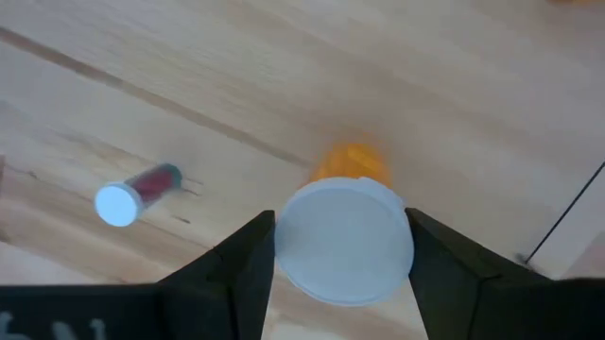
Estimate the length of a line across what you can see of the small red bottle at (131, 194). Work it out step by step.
Real span: about 6.4 cm
Edge pixels: (99, 216), (175, 166)
Apparent span = sqrt((175 - 99)^2 + (216 - 166)^2) = 91 px
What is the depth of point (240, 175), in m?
0.237
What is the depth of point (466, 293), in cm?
6.5
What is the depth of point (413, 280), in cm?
9.0
